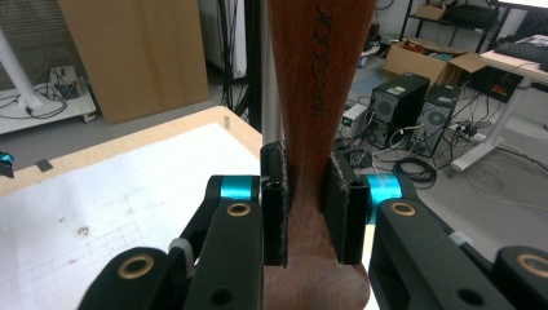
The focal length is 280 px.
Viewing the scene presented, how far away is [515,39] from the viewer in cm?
230.2

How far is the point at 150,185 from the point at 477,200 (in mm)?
1544

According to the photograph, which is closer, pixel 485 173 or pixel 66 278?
pixel 66 278

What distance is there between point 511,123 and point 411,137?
0.966 m

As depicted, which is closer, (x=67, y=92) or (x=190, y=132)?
(x=190, y=132)

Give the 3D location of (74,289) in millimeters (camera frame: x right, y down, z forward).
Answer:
(-273, 185, 381)

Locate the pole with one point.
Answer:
(270, 78)

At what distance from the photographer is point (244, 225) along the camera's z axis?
0.201 ft

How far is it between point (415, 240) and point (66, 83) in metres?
2.545

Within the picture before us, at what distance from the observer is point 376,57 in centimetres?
313.4

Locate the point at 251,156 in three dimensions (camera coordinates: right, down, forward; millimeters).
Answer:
(-49, 5, 618)

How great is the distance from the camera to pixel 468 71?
206.2 cm

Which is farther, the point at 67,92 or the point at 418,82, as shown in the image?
the point at 67,92

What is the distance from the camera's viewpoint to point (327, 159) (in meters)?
0.090

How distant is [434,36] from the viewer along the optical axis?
277.7cm

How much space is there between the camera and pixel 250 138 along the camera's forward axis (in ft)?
2.249

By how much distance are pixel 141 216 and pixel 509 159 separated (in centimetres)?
202.7

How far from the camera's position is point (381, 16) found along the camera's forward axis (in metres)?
3.189

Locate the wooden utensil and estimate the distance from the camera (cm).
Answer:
(317,84), 7.2 cm
